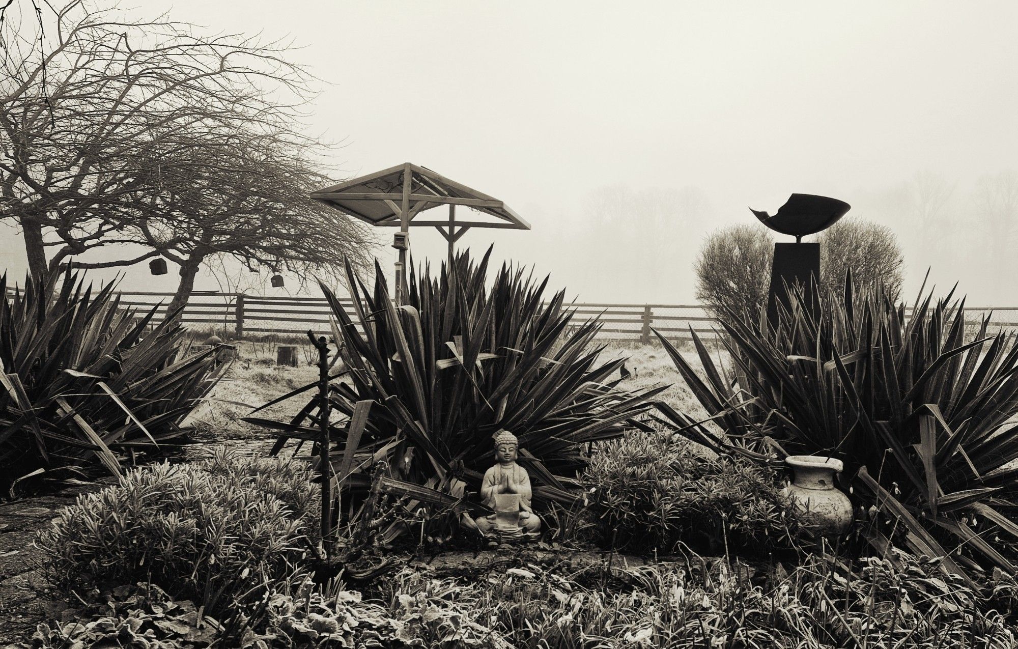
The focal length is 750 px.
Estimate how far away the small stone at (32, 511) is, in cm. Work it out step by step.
Opposite edges: (15, 512), (50, 512)
Physical size ≈ 17.2 cm
Apparent size = 50 − 15 = 35 px
Distance = focal length × physical size ÷ apparent size = 750 × 17.2 ÷ 35 = 368.6 cm
